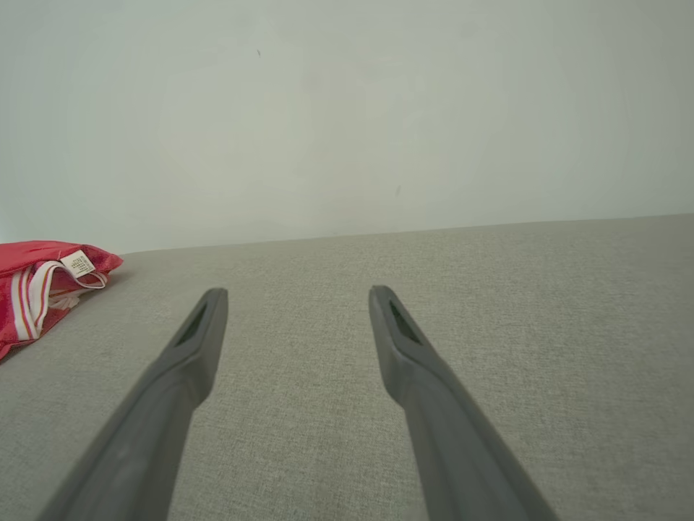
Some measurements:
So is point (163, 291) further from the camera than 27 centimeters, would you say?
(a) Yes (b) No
a

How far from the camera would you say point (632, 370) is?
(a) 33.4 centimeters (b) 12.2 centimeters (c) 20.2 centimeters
c

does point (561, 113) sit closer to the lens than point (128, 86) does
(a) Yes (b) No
a

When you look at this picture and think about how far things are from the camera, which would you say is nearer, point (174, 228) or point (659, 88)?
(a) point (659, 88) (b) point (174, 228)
a

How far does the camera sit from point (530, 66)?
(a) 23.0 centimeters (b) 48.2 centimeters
b

